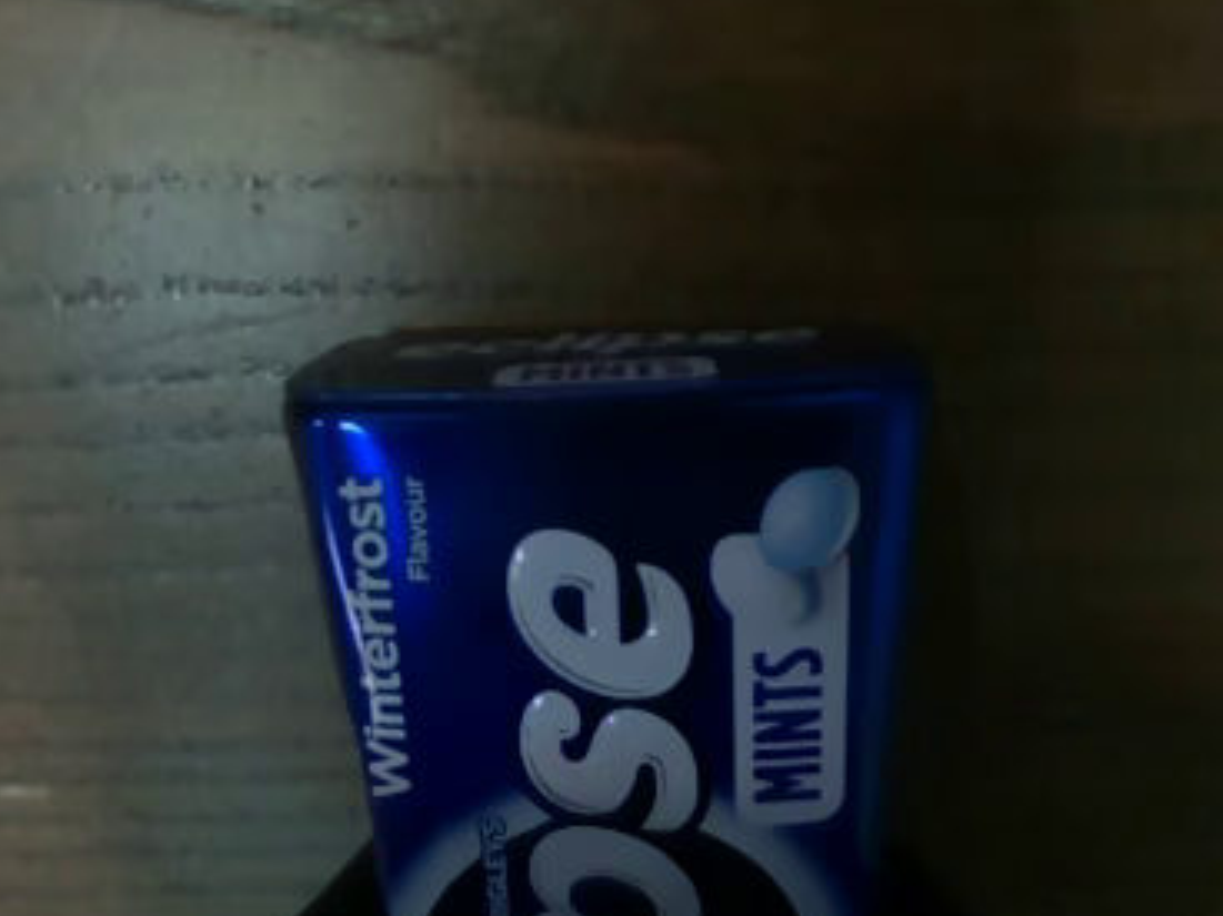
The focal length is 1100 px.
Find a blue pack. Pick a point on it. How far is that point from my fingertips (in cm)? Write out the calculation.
Where the fingertips would meet: at (664, 845), depth ≈ 9.9 cm
Blue pack: at (611, 501), depth ≈ 6.3 cm
Ahead = object depth - fingertip depth = 6.3 - 9.9 = -3.6 cm
Right of the fingertips ≈ -0.3 cm
Down from the fingertips ≈ -3.1 cm
Straight-line distance = sqrt(ahead^2 + right^2 + down^2) = sqrt((-3.6)^2 + (-0.3)^2 + (-3.1)^2) = 4.8 cm
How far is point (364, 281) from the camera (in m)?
0.081
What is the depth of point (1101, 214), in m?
0.080
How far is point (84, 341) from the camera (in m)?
0.082
